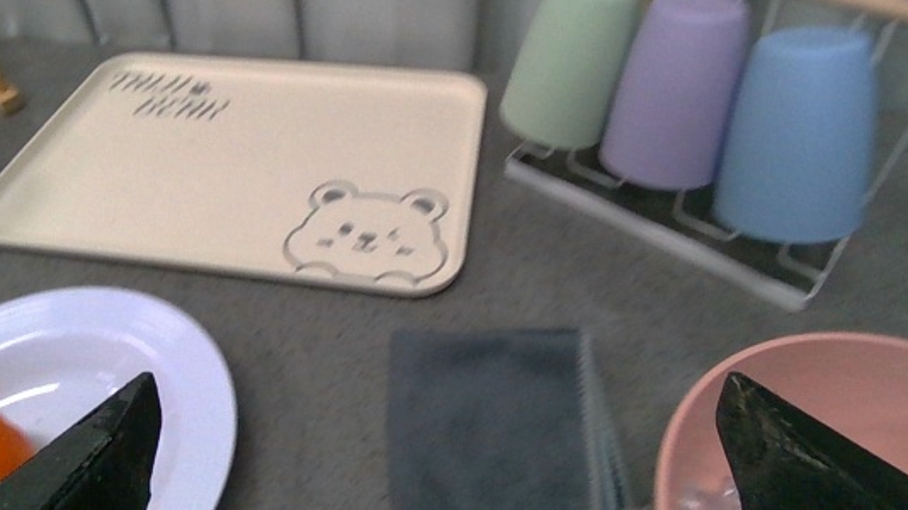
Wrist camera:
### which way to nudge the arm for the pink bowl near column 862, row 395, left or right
Right.

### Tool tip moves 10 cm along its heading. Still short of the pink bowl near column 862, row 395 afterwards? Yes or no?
Yes.

